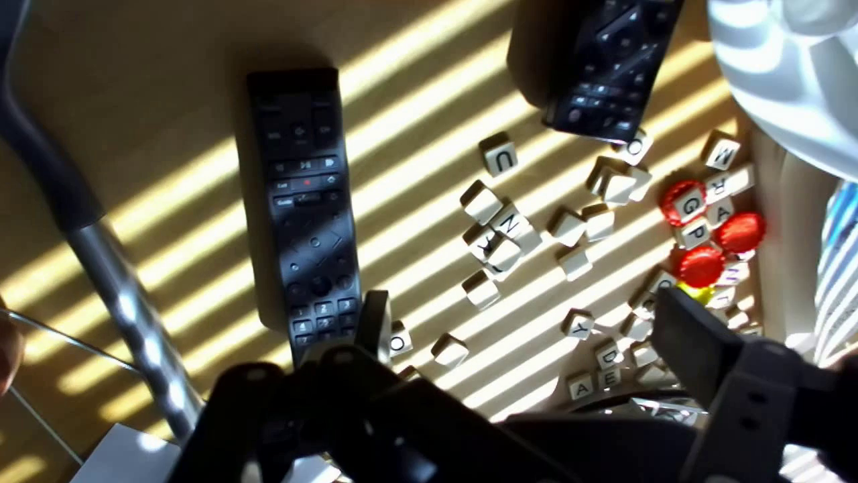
Measure longest side of the black remote at [296, 104]. -> It measures roughly 151 mm.
Find the depth of the black remote at [296, 104]. -> 242 mm from the camera.
teleop here, will the black remote at [296, 104] fit between the pads at 90 mm open? (Y/N) -> Y
